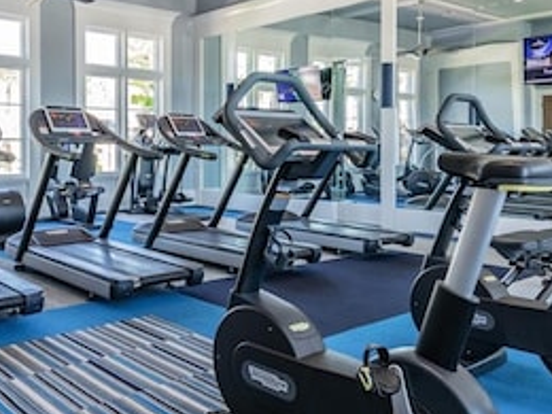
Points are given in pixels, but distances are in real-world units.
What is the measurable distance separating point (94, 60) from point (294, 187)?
7675 mm

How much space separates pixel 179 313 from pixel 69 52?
6.15 meters

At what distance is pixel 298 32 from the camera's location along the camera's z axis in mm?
9281

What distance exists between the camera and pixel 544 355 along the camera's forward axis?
2.98 m

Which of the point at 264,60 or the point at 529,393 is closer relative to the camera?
the point at 529,393

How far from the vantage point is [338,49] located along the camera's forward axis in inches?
351

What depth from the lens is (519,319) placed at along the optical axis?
9.88 feet

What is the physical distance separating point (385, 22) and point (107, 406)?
20.0 feet

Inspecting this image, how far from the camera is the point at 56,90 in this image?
8794 millimetres

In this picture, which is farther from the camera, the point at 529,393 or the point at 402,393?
the point at 529,393

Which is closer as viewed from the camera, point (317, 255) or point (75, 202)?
point (317, 255)

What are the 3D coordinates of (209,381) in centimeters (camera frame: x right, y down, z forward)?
(-35, 84, 305)

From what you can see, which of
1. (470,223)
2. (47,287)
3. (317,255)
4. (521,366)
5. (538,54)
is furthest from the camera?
(538,54)

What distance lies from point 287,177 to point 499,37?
6021 mm

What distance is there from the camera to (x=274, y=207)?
259cm

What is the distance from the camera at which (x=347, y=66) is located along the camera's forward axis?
8.88m

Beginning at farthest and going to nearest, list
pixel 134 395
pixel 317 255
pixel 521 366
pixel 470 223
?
pixel 317 255
pixel 521 366
pixel 134 395
pixel 470 223

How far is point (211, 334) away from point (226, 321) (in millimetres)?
1507

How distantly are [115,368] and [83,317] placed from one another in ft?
3.26

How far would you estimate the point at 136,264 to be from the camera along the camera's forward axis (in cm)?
484

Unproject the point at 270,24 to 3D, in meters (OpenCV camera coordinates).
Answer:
(-0.12, -2.84, 9.33)

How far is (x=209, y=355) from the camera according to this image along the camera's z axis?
3.40 metres

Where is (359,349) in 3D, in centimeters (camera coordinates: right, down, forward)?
(45, 80, 367)
